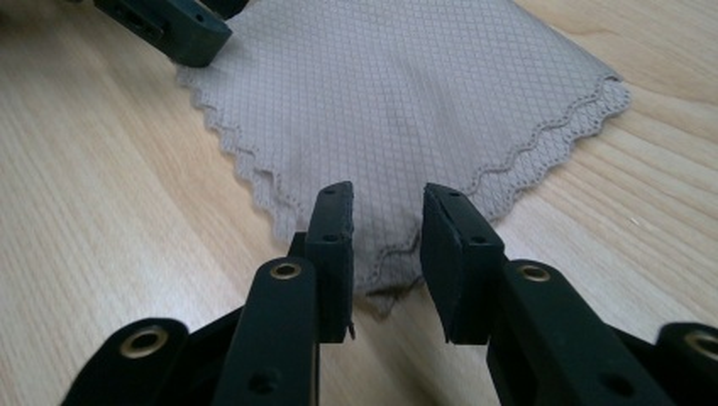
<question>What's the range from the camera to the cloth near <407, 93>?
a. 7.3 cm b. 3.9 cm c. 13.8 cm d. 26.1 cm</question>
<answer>c.</answer>
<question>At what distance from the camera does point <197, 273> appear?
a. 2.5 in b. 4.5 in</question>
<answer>b.</answer>
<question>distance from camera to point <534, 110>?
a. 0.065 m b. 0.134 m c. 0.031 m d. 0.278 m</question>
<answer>b.</answer>
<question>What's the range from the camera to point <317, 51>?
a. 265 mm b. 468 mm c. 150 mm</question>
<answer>c.</answer>
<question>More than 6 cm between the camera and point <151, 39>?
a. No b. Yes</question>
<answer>b.</answer>
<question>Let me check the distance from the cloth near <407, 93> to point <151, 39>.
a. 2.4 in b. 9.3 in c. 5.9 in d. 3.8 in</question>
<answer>d.</answer>
